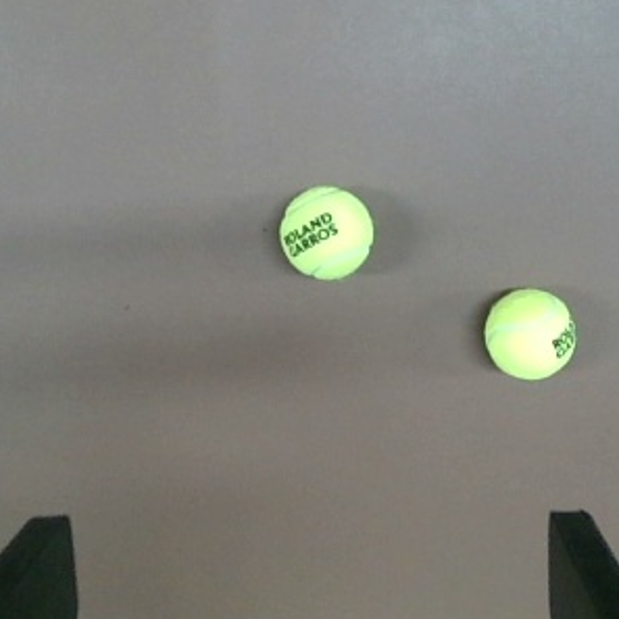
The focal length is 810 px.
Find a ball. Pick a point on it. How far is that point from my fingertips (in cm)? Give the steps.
Where the fingertips would meet: at (312, 528), depth ~ 16.4 cm
Ball: at (326, 232), depth ~ 58.5 cm
Forward = object depth - fingertip depth = 58.5 - 16.4 = 42.1 cm
Right of the fingertips ~ -1.8 cm
Down from the fingertips ~ -6.1 cm
Straight-line distance = sqrt(forward**2 + right**2 + down**2) = sqrt(42.1**2 + (-1.8)**2 + (-6.1)**2) = 42.6 cm
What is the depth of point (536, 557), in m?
0.69
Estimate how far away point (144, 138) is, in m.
0.63
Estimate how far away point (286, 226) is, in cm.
59.9
